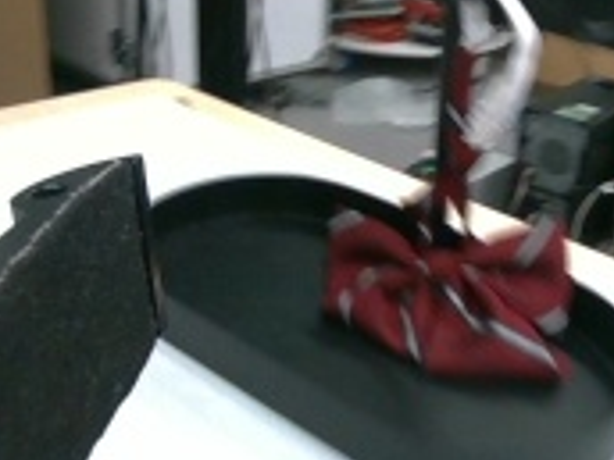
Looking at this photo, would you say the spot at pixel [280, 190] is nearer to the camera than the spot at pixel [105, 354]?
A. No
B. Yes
A. No

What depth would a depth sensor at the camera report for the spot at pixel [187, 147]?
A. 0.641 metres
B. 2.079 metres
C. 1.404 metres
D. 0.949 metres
A. 0.641 metres

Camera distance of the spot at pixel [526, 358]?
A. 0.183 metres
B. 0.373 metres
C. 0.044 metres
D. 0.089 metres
B. 0.373 metres

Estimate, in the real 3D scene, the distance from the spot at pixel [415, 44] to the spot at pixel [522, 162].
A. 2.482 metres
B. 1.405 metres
B. 1.405 metres

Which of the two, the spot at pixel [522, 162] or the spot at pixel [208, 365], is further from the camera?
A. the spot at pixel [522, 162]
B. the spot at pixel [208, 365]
A. the spot at pixel [522, 162]

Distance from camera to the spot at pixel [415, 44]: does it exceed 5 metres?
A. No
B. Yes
A. No

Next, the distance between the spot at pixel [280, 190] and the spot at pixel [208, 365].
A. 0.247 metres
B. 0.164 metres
B. 0.164 metres

